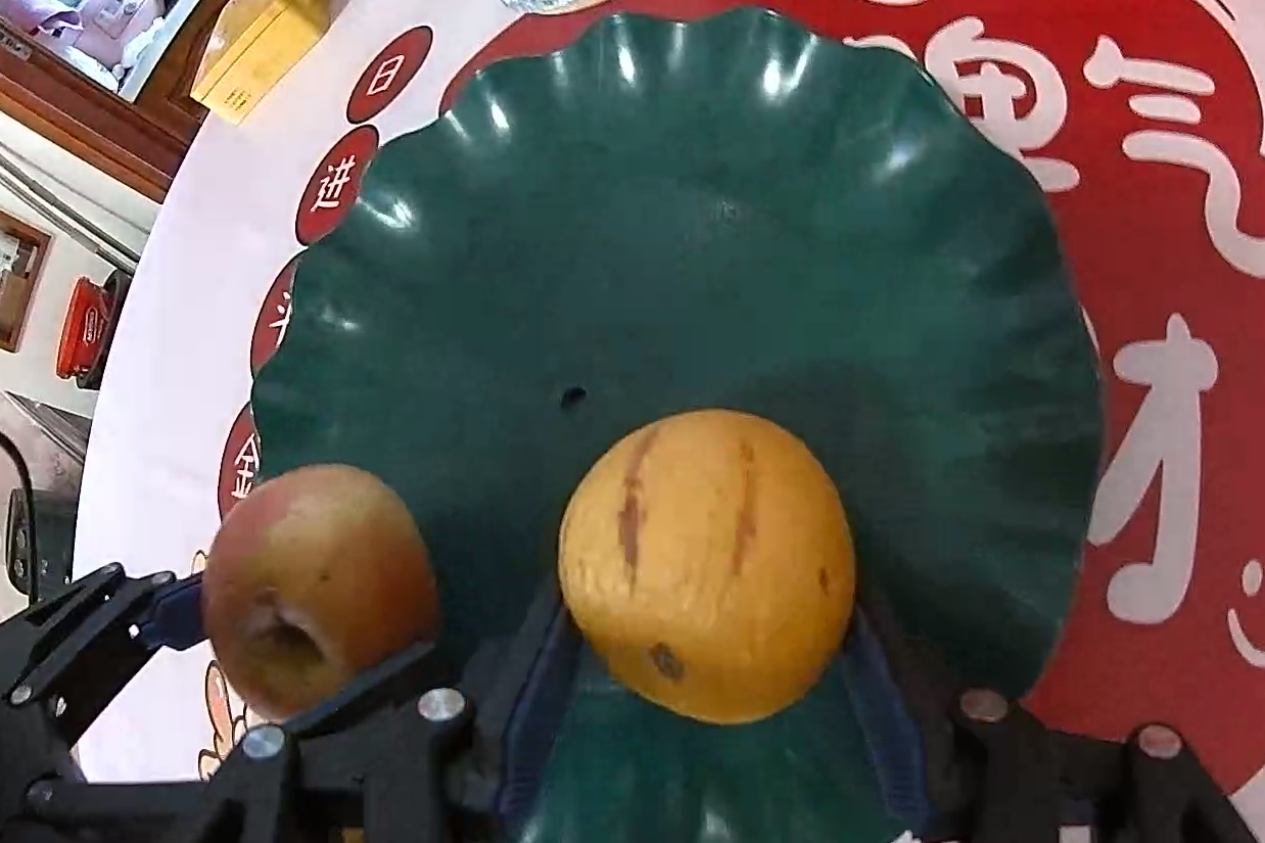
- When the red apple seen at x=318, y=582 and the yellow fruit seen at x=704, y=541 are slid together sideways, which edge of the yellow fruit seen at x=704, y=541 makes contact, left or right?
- Left.
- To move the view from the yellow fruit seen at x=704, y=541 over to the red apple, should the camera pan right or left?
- Left.
